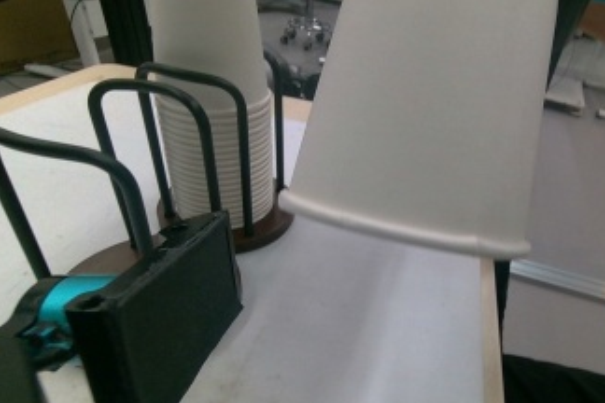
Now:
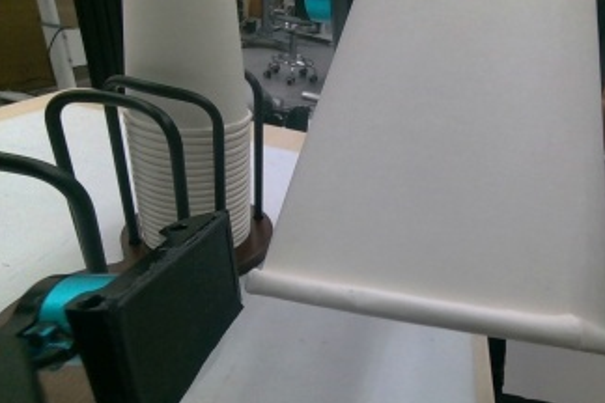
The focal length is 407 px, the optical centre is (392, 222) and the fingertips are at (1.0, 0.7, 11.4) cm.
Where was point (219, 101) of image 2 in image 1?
[241, 83]
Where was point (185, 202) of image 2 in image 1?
[215, 178]
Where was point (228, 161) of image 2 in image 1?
[252, 139]
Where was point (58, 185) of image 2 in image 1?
[102, 167]
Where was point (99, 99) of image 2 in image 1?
[134, 87]
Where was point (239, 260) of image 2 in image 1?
[262, 232]
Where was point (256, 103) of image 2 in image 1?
[275, 79]
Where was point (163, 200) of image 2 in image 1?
[194, 177]
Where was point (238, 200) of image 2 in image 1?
[261, 175]
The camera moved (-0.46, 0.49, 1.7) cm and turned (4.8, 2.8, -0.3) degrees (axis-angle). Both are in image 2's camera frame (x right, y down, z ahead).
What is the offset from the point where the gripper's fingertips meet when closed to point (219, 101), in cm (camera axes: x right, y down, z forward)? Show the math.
Match in image 1: (241, 83)
Lens distortion: small
With the camera's turn undone = (241, 83) rotated by (-4.8, -2.8, 0.3) degrees = (223, 117)
Parallax in y = 117 − 101 = 16 px
Pixels from centre = 117 − 222 = -105 px
Depth = (focal length × move down − pixels from centre × move ahead) ÷ parallax = (407 × 0.49 − (-105) × 1.7) ÷ 16 = (199.43 − (-178.5)) ÷ 16 = 377.93 ÷ 16 = 23.6 cm
Right of the camera = (x − centre x) × depth ÷ focal length = (219 − 392) × 23.6 ÷ 407 = -10.0 cm
Down from the camera = (y − centre y) × depth ÷ focal length = (101 − 222) × 23.6 ÷ 407 = -7.0 cm
From the fingertips = (right, down, depth) − fingertips = (-10.0, -7.0, 23.6) − (1.0, 0.7, 11.4) = (-11.0, -7.7, 12.2) cm
Between the fingers? no
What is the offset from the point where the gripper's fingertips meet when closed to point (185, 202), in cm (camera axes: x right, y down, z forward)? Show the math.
Match in image 1: (215, 178)
Lens distortion: small, but there's too little parallax to triangulate reliably
Estimated depth ≈ 22.2 cm
Right of the camera = (x − centre x) × depth ÷ focal length = (185 − 392) × 22.2 ÷ 407 = -11.3 cm
Down from the camera = (y − centre y) × depth ÷ focal length = (202 − 222) × 22.2 ÷ 407 = -1.1 cm
From the fingertips = (right, down, depth) − fingertips = (-11.3, -1.1, 22.2) − (1.0, 0.7, 11.4) = (-12.3, -1.8, 10.8) cm
Between the fingers? no
